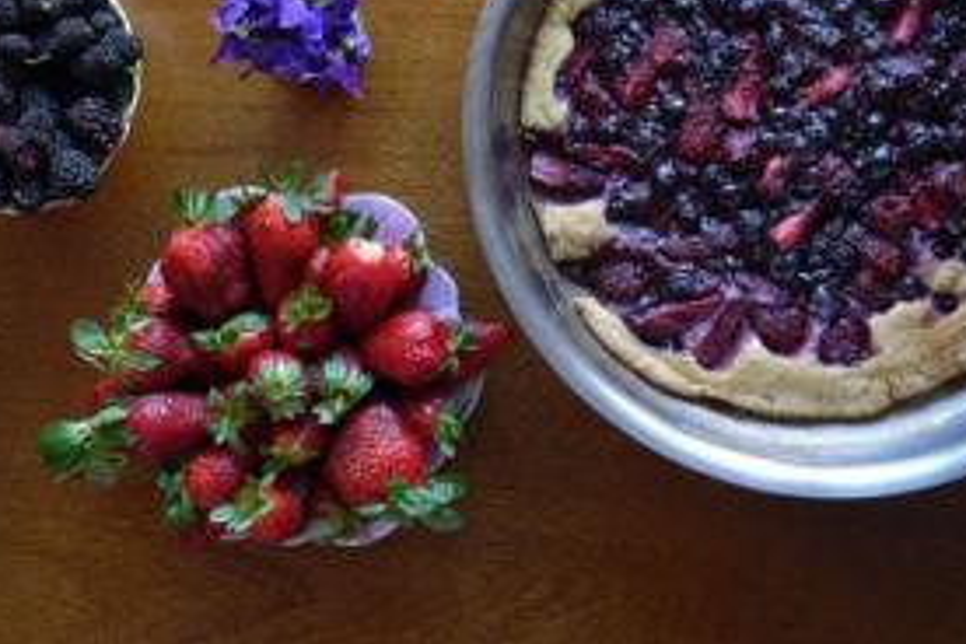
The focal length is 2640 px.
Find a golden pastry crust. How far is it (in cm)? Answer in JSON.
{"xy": [901, 327], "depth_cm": 125.0}
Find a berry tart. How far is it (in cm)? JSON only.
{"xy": [817, 131], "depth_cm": 126.1}
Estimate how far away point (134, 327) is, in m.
1.20
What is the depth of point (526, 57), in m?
1.28
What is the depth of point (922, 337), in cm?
124.9
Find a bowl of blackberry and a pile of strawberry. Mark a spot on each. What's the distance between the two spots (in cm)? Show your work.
Bowl of blackberry: pixel (8, 82), depth ≈ 123.9 cm
Pile of strawberry: pixel (285, 372), depth ≈ 117.7 cm
Offset in the image plane ≈ 18.6 cm
Depth offset = 123.9 - 117.7 = 6.2 cm
Total distance = √(offset in the image plane² + depth offset²) = √(18.6² + 6.2²) = 19.6 cm
